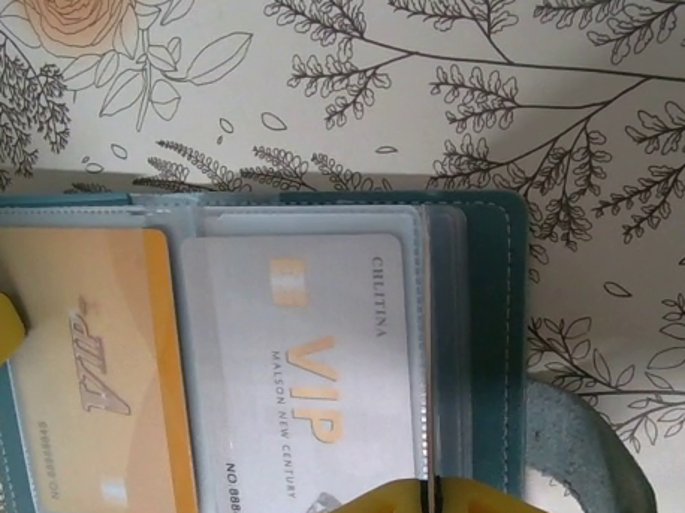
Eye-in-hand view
Q1. Which half of the photo, right or left, would you crop off to keep the tan-yellow card at column 90, row 377?
Options: left | right
A1. right

Q2. With x counting up from the image's left edge, would assigning the tan-yellow card at column 90, row 377's x to the white card at column 314, row 377 by mistake give an x that is too large or too small?
Options: too large | too small
A2. too small

